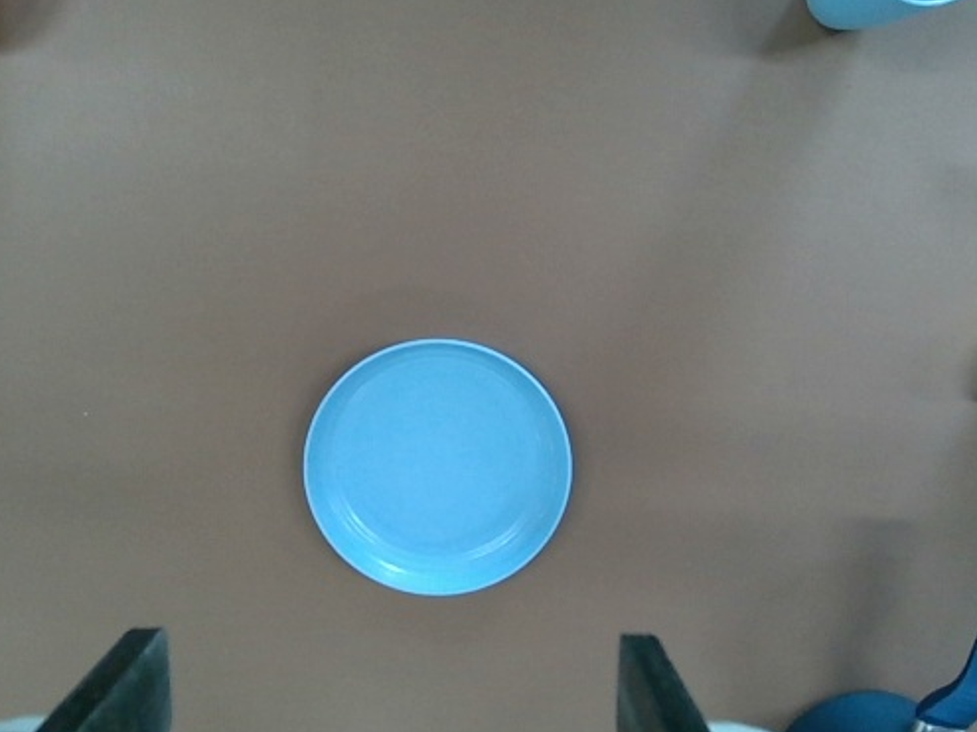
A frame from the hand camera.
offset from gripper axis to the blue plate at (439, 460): Right 0.6 cm / down 5.5 cm.
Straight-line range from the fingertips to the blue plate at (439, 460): 42.1 cm.
